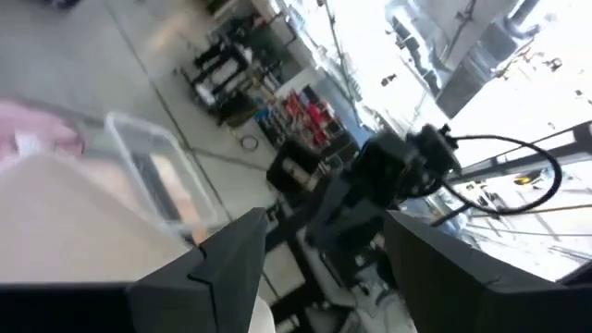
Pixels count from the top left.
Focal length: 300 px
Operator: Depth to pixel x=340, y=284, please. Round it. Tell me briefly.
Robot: Looks like 1.10 m.
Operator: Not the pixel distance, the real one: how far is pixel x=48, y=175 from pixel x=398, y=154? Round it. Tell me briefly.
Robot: About 0.34 m.
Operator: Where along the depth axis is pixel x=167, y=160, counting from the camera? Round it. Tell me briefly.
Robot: About 0.74 m from the camera.
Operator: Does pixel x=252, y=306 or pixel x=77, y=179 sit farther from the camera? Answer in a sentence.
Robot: Pixel x=77, y=179 is more distant.
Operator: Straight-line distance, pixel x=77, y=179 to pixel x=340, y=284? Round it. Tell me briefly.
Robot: roughly 0.97 m
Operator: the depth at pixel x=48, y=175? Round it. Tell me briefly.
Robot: Around 0.30 m.
